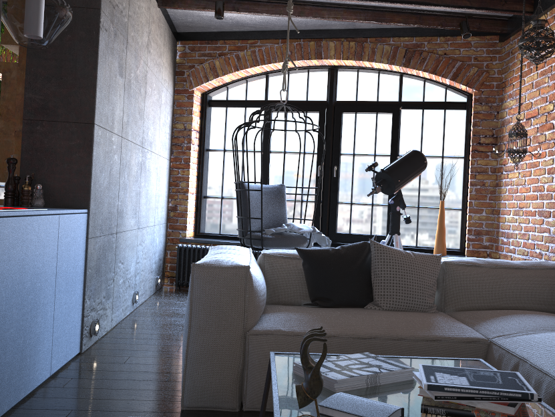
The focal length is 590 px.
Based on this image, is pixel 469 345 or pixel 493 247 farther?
pixel 493 247

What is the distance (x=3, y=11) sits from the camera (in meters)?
2.92

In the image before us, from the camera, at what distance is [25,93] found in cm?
348

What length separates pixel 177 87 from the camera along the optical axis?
6.44m

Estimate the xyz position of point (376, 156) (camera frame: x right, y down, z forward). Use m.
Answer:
(1.03, -0.55, 6.12)

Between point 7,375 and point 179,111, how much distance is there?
169 inches

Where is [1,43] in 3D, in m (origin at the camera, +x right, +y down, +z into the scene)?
(-1.66, -1.00, 3.63)

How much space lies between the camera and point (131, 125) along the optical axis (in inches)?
175

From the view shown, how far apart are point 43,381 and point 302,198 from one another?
3801 millimetres

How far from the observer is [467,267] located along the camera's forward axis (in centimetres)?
341

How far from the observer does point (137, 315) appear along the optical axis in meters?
4.75

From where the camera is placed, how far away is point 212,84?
21.0ft

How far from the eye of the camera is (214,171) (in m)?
44.0

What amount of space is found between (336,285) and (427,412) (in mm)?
1709

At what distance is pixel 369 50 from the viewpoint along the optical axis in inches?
230

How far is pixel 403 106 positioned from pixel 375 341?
3.86 meters

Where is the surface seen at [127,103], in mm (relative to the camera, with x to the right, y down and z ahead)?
(-1072, -756, 4292)

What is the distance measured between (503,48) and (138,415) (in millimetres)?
4665

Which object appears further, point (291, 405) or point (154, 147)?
point (154, 147)

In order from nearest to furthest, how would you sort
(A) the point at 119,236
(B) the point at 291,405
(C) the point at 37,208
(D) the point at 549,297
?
1. (B) the point at 291,405
2. (C) the point at 37,208
3. (D) the point at 549,297
4. (A) the point at 119,236

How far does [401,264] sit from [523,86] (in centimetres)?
274

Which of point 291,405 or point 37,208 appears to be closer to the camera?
point 291,405

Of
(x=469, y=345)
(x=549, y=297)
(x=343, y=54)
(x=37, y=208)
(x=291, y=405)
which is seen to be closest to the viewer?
(x=291, y=405)
